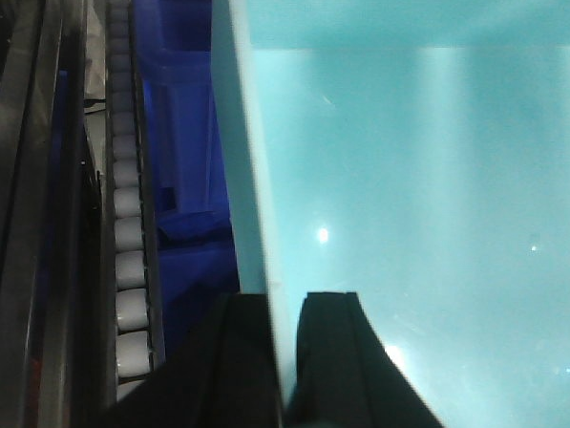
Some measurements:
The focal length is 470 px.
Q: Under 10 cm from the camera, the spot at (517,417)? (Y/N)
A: N.
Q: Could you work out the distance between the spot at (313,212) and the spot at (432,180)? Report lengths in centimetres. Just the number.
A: 6.1
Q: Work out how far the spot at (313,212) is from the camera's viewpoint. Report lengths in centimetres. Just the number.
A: 21.0
